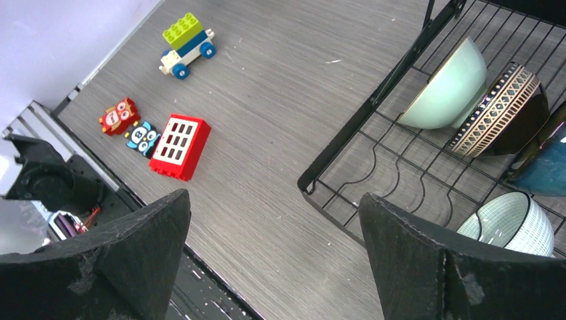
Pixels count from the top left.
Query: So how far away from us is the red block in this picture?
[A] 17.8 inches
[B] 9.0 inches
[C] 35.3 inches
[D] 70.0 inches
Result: A
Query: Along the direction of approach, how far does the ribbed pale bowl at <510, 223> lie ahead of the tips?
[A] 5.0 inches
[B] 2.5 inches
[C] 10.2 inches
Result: B
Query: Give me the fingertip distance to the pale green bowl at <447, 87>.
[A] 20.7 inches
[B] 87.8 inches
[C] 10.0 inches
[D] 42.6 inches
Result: C
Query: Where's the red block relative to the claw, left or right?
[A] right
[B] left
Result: B
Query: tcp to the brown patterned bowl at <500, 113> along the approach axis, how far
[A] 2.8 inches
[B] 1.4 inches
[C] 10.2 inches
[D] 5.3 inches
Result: D
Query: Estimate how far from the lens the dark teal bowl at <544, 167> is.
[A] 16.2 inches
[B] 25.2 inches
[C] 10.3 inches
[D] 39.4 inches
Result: C
